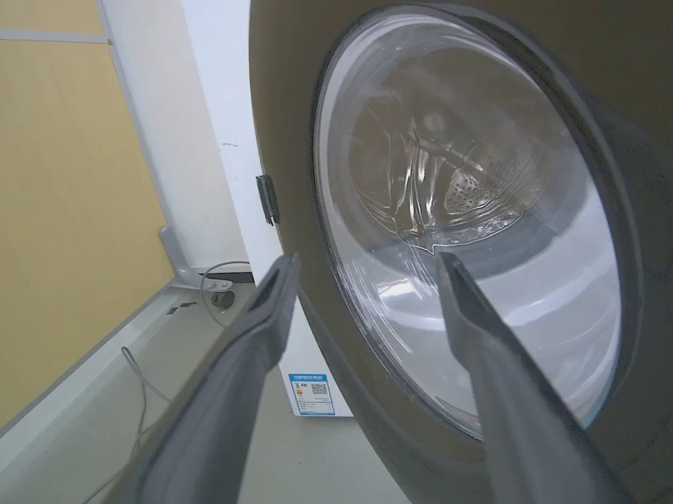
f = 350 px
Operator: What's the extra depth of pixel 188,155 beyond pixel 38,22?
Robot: 29.5 cm.
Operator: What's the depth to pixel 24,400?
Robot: 75.1 cm.
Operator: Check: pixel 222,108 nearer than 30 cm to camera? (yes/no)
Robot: No.
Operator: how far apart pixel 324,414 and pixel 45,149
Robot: 80.5 cm.
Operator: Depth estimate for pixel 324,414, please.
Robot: 65.0 cm.
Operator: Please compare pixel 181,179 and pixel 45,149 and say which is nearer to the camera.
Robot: Pixel 45,149.
